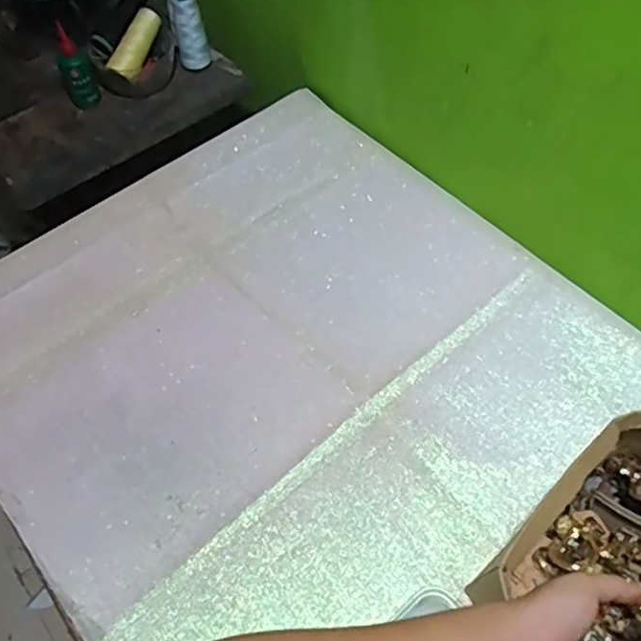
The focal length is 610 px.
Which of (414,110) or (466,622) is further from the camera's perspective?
(414,110)

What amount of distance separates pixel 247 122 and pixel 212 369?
0.383 m

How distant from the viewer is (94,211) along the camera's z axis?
774 millimetres

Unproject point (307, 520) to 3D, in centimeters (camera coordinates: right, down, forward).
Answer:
(-1.2, 18.2, 56.3)

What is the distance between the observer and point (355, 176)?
2.620ft

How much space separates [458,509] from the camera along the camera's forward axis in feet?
1.862

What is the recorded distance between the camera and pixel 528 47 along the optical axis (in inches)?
22.25

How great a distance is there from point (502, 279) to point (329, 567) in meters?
0.367

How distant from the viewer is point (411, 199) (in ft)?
2.545

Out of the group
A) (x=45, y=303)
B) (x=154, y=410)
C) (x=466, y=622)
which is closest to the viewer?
(x=466, y=622)

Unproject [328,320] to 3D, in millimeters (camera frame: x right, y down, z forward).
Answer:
(9, -1, 694)

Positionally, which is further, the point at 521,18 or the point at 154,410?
the point at 154,410

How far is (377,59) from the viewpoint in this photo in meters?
0.770

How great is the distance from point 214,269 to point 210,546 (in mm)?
319

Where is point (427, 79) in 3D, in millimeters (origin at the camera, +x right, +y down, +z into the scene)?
(122, -276, 704)

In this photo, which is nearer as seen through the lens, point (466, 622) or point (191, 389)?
point (466, 622)

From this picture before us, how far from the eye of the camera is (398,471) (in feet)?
1.922

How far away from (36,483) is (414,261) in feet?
1.539

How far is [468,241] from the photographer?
0.740 m

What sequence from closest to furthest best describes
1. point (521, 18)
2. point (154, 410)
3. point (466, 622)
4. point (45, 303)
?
point (466, 622) < point (521, 18) < point (154, 410) < point (45, 303)

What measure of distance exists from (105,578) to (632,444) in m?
0.484

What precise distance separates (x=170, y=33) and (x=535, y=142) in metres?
0.581

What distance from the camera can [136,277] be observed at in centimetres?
72.1
